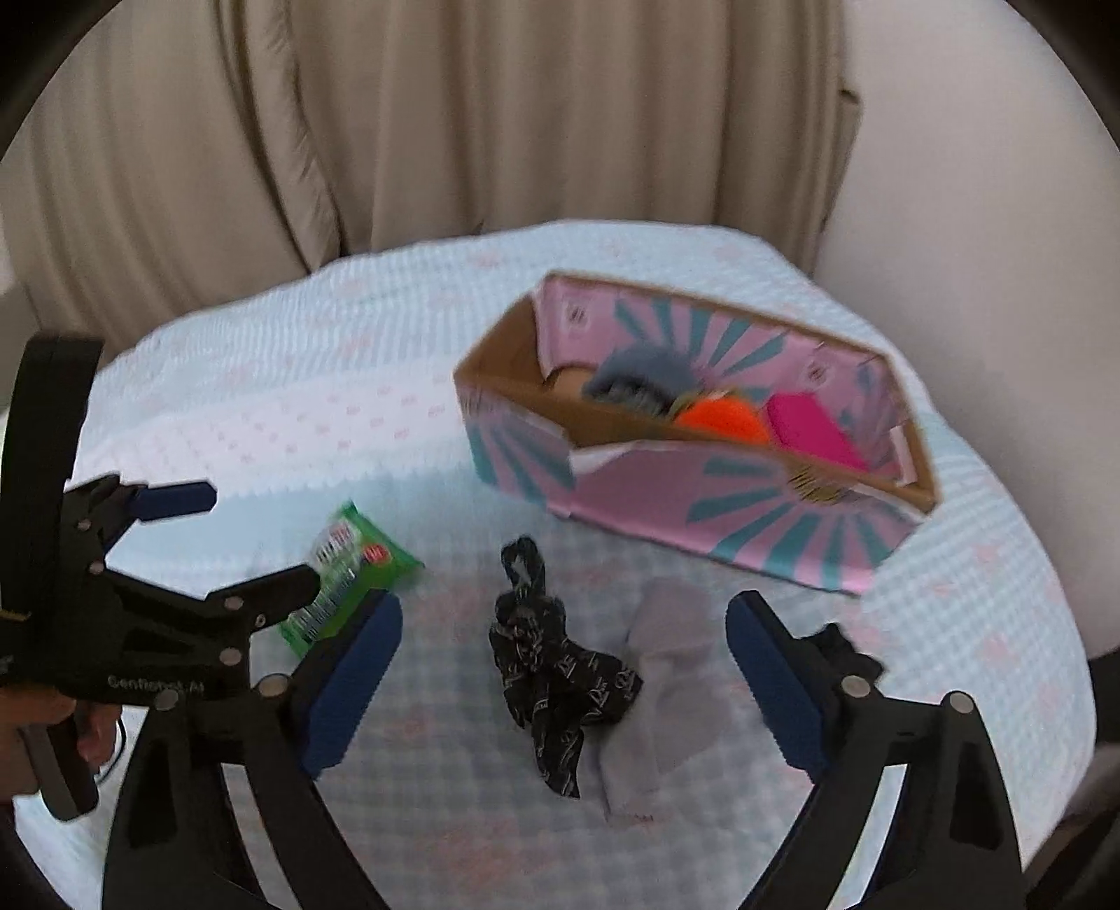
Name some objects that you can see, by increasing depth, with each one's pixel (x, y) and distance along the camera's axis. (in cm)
1. black patterned cloth: [555, 687], 19.1 cm
2. light grey cloth: [679, 712], 20.6 cm
3. pink cardboard box: [808, 521], 22.7 cm
4. orange cloth: [731, 416], 26.5 cm
5. bright pink object: [799, 423], 28.0 cm
6. grey cloth bundle: [644, 378], 29.8 cm

